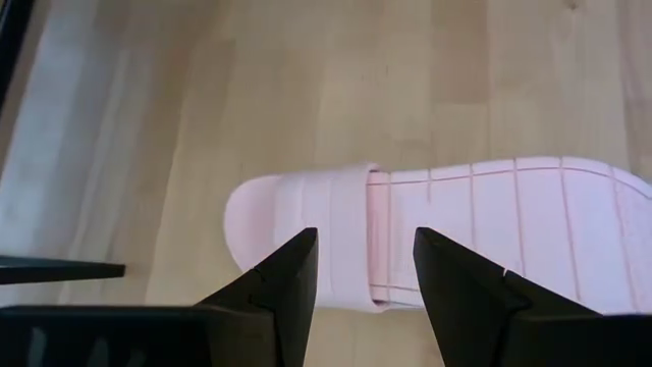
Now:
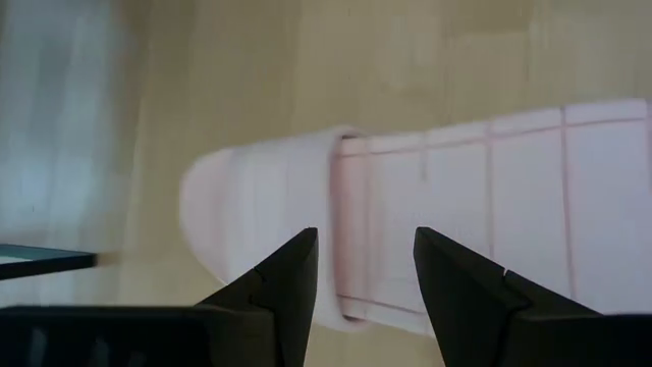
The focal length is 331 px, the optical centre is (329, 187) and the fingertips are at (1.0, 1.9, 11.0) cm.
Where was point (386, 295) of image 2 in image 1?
[405, 282]
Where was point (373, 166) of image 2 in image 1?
[392, 192]
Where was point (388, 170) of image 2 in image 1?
[403, 195]
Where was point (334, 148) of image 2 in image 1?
[367, 178]
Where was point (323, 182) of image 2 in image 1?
[360, 202]
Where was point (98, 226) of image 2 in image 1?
[128, 241]
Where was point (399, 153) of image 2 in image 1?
[411, 183]
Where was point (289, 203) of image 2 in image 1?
[333, 218]
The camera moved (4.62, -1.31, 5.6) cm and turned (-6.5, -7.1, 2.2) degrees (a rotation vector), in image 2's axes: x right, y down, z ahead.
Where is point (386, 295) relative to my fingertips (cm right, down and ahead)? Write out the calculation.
Match in image 1: (405, 282)
Lens distortion: small
Without the rotation = (405, 282) rotated by (6.5, 7.1, -2.2) degrees = (450, 241)
Shift in x = 450 - 386 = 64 px
Pixels from centre = 450 - 329 = 121 px
Depth = (focal length * move right - pixels from centre * move ahead) / shift = (331 * 4.62 - 121 * 5.6) / 64 = (1529.22 - 677.6) / 64 = 851.62 / 64 = 13.3 cm
Right of the camera = (x - centre x) * depth / focal length = (386 - 329) * 13.3 / 331 = 2.3 cm
Down from the camera = (y - centre y) * depth / focal length = (295 - 187) * 13.3 / 331 = 4.3 cm
From the fingertips = (right, down, depth) - fingertips = (2.3, 4.3, 13.3) - (1.0, 1.9, 11.0) = (1.3, 2.4, 2.3) cm
Between the fingers? no
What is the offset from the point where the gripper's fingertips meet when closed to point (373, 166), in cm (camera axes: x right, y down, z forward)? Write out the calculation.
Match in image 1: (392, 192)
Lens distortion: small
Without the rotation = (392, 192) rotated by (6.5, 7.1, -2.2) degrees = (436, 151)
Shift in x = 436 - 373 = 63 px
Pixels from centre = 436 - 329 = 107 px
Depth = (focal length * move right - pixels from centre * move ahead) / shift = (331 * 4.62 - 107 * 5.6) / 63 = (1529.22 - 599.2) / 63 = 930.02 / 63 = 14.8 cm
Right of the camera = (x - centre x) * depth / focal length = (373 - 329) * 14.8 / 331 = 2.0 cm
Down from the camera = (y - centre y) * depth / focal length = (166 - 187) * 14.8 / 331 = -0.9 cm
From the fingertips = (right, down, depth) - fingertips = (2.0, -0.9, 14.8) - (1.0, 1.9, 11.0) = (1.0, -2.8, 3.8) cm
Between the fingers? no
